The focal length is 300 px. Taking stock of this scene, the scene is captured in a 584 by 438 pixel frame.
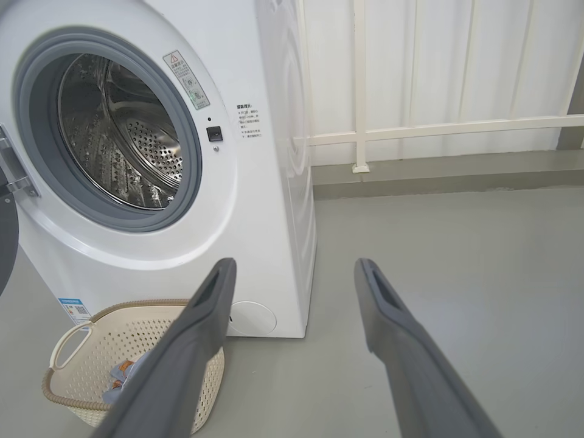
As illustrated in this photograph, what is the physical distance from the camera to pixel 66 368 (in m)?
0.52

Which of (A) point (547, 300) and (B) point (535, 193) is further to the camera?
(B) point (535, 193)

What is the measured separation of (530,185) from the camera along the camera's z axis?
111.1cm

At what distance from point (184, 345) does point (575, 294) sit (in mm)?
885

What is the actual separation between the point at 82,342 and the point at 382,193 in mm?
1061

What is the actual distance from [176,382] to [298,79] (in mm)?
710

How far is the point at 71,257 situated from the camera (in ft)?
1.97

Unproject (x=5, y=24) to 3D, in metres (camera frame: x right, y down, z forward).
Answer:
(-0.413, -0.282, 0.403)

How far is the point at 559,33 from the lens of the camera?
0.99m

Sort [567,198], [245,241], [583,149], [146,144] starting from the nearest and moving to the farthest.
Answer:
[245,241] < [146,144] < [567,198] < [583,149]

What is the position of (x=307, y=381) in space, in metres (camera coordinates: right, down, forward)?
(0.028, 0.304, 0.569)

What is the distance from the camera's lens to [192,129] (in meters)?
0.45

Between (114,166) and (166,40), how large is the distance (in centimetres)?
41.1

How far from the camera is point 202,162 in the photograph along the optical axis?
48.0cm

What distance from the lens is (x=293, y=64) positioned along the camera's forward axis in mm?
603

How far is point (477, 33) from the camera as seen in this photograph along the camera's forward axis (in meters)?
1.03

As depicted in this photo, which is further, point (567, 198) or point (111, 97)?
point (567, 198)

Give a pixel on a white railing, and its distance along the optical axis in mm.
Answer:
(474,127), 1136 mm
